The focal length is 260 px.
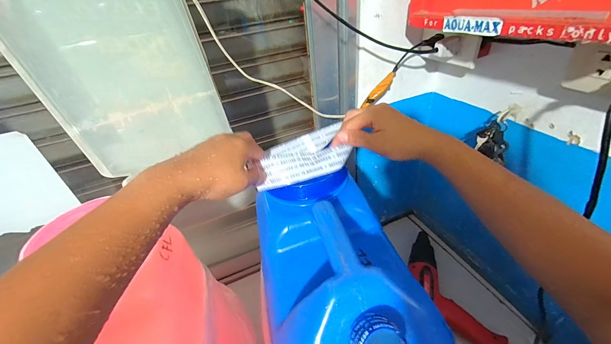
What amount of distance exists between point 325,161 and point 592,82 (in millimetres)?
340

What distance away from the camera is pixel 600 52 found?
0.308m

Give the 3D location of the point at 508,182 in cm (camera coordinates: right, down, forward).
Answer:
(21.1, 1.1, 27.4)

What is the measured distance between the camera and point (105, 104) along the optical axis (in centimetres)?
40.9

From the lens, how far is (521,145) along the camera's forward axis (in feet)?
1.520

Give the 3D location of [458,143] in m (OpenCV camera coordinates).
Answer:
(0.178, -0.033, 0.307)

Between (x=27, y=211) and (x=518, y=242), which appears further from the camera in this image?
(x=27, y=211)

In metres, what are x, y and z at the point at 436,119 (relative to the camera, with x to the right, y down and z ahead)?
(0.307, -0.123, 0.616)

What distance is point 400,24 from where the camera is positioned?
0.491m

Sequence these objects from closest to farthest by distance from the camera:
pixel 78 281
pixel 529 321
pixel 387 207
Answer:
pixel 78 281
pixel 529 321
pixel 387 207

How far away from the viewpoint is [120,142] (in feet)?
1.462

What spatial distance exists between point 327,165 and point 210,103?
0.260 meters

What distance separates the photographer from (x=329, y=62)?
0.494 meters

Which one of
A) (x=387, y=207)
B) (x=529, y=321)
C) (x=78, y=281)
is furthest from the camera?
(x=387, y=207)

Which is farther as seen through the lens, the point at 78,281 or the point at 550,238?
the point at 550,238

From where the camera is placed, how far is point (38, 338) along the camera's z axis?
14.4 cm

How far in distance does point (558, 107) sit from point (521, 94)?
55 mm

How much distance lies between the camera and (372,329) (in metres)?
0.191

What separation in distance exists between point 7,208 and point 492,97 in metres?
0.869

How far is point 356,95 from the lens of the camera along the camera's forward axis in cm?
55.0

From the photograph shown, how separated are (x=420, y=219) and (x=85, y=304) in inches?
32.05

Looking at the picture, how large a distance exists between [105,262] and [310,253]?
20.6cm

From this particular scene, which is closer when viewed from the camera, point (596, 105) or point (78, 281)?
point (78, 281)
